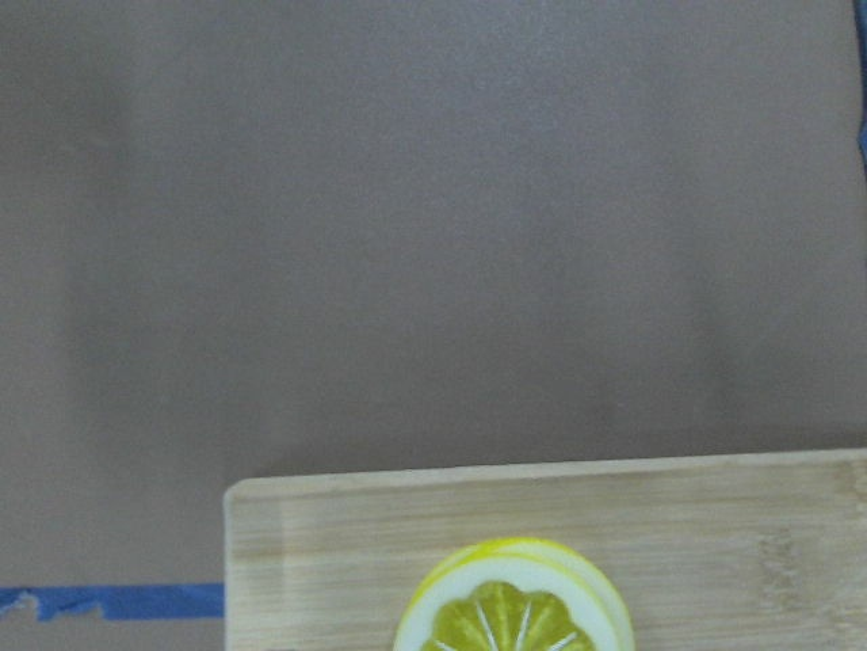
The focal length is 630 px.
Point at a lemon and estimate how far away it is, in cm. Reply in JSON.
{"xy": [510, 593], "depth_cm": 15.2}
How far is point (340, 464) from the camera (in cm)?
19.5
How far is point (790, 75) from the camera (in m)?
0.21
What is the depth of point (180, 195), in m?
0.20
